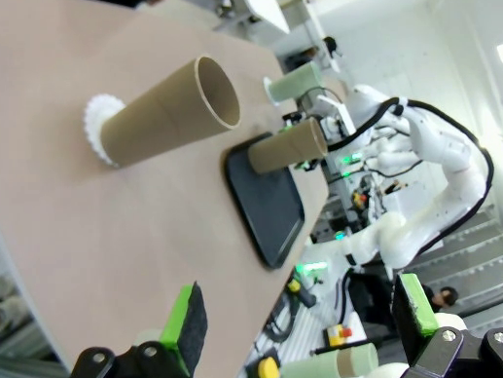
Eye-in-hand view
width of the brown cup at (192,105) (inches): 2.7
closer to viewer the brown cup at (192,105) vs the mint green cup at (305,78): brown cup
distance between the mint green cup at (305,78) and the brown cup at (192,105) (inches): 28.5
